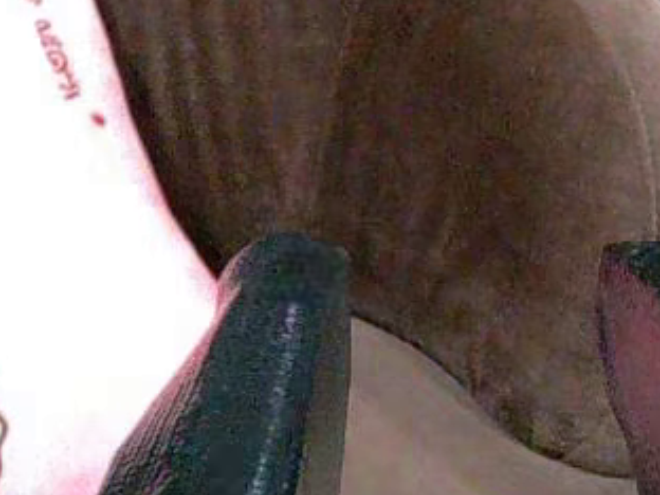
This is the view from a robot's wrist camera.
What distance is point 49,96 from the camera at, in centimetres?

Roughly 52.4 centimetres from the viewpoint.

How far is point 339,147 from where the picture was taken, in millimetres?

It's about 627 millimetres away.

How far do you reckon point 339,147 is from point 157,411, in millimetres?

565 millimetres or so.

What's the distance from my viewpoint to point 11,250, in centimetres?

Point 11,250 sits about 47.1 centimetres away.

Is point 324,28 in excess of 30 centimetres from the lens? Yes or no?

yes

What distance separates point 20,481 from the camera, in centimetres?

About 43.7 centimetres from the camera.

